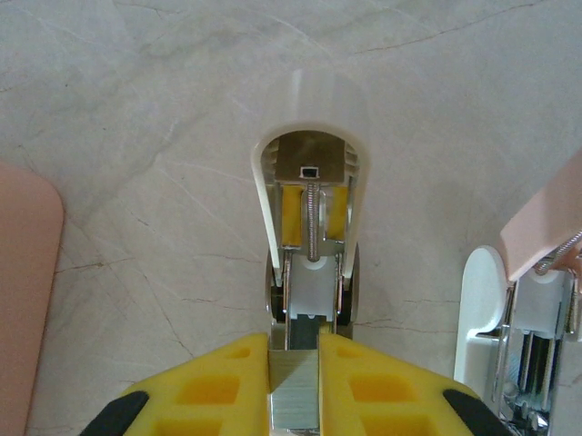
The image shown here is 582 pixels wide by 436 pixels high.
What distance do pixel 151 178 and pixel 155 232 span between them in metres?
0.02

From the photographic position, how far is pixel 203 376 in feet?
0.23

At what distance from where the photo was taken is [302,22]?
0.429 feet

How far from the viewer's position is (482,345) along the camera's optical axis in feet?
0.36

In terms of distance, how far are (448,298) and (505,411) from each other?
36mm

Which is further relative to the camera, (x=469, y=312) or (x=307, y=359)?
(x=469, y=312)

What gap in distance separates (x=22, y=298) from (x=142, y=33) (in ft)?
0.35

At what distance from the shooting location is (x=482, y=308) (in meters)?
0.10

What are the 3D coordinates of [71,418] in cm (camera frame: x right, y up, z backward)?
(-8.2, -7.6, -13.4)

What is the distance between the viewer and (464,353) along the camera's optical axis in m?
0.12

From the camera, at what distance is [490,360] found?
10.8 centimetres

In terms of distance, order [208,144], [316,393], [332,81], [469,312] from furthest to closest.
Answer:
[208,144] → [469,312] → [316,393] → [332,81]

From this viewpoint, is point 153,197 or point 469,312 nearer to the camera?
point 469,312

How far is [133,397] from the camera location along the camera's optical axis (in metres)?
0.06

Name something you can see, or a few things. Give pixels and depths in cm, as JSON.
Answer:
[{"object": "stapler", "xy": [309, 236], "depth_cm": 9.6}, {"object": "bare worktop", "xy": [136, 136], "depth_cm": 13.6}]

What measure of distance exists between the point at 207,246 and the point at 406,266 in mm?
71

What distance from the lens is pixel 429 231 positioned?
0.12m

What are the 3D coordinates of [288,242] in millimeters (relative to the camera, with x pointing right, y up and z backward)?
(1, -6, -95)
